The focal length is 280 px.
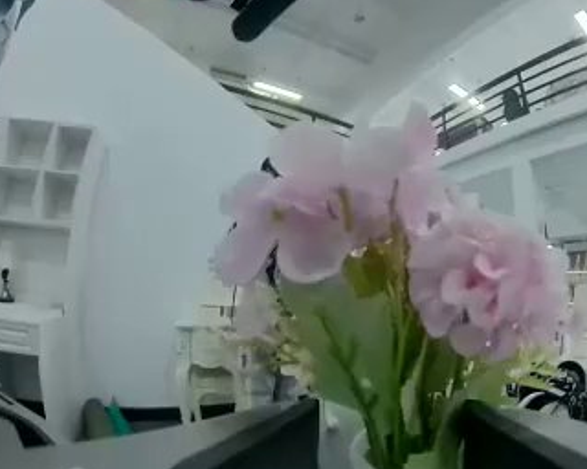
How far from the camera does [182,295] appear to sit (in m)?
1.857

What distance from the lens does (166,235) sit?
6.180ft

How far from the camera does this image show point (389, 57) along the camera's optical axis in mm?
4647

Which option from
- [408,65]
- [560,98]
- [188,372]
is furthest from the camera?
[408,65]

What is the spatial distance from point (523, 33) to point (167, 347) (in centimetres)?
634.9

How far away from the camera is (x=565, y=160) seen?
1.758 m

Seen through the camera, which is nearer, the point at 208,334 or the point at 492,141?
the point at 208,334

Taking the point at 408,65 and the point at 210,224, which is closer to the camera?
the point at 210,224

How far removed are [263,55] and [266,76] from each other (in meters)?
0.628

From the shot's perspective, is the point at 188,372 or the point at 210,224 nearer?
the point at 188,372

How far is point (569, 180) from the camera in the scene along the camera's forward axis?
6.833 ft

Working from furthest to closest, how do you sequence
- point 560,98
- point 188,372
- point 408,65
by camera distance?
1. point 408,65
2. point 560,98
3. point 188,372

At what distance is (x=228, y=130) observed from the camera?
2166 millimetres

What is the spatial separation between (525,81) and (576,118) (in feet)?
3.234

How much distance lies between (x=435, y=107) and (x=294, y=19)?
3670mm

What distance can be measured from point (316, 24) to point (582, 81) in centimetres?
468.1

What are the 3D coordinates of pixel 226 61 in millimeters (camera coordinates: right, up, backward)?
(-1731, 3941, -6232)

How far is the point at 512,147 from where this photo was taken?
216.0 cm

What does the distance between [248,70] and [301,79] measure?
1.271 m

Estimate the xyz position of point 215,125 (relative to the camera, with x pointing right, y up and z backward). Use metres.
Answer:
(-0.608, 0.809, -2.135)

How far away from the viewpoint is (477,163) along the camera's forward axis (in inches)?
101.97

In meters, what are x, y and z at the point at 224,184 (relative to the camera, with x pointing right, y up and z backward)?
(-0.492, 0.355, -2.061)

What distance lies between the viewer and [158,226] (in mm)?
1863
